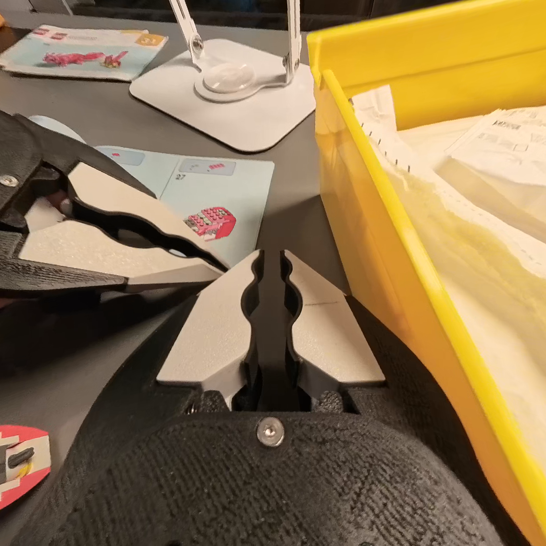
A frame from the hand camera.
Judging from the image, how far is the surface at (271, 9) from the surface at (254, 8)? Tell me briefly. 17.5 cm or so.
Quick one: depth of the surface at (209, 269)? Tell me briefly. The depth is 15.3 cm.
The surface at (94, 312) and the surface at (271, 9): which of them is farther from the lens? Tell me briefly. The surface at (271, 9), by depth.
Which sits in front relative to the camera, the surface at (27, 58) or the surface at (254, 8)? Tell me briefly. The surface at (27, 58), I think.
